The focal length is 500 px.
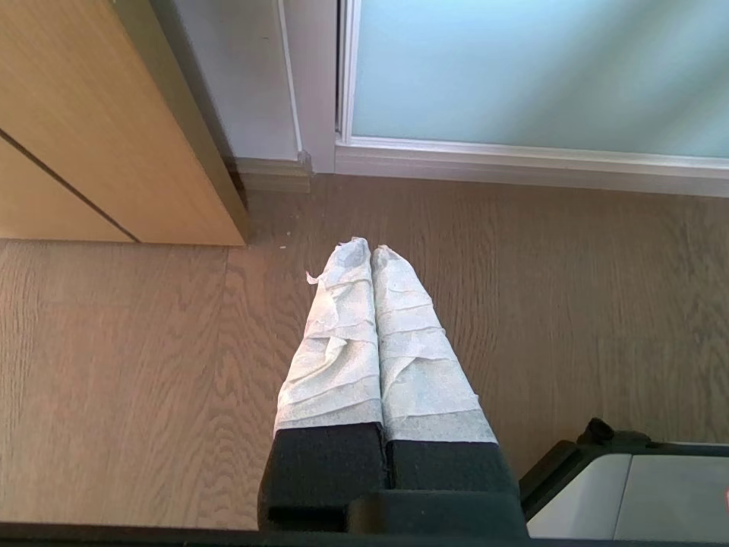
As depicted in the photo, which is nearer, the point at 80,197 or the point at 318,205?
the point at 80,197

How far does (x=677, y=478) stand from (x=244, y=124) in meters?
0.571

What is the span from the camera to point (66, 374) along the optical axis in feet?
2.175

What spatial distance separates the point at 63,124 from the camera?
1.238ft

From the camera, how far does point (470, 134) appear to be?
0.688m

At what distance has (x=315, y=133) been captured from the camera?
25.67 inches

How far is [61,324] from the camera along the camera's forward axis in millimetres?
677

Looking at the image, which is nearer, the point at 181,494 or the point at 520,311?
the point at 181,494

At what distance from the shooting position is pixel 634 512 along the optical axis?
0.447 m

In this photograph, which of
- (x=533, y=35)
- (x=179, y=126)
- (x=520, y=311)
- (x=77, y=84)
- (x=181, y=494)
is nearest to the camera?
(x=77, y=84)

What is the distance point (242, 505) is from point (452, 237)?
1.588 feet

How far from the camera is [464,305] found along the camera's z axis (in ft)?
2.442

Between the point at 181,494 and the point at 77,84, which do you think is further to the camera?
the point at 181,494

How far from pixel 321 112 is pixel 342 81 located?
2.02 inches

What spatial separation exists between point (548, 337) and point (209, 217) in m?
0.504

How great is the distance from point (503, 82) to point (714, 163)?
38.0 centimetres

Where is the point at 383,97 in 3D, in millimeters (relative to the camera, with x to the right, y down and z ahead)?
(22, -209, 597)

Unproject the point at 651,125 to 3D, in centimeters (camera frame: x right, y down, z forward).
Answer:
(35.4, -18.3, 64.9)

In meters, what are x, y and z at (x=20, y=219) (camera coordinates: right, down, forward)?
(-0.447, -0.070, 0.606)

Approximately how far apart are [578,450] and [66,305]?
2.209 feet

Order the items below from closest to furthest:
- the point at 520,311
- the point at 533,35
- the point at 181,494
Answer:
the point at 533,35 → the point at 181,494 → the point at 520,311

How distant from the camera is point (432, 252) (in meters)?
0.759

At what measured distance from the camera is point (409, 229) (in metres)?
0.765
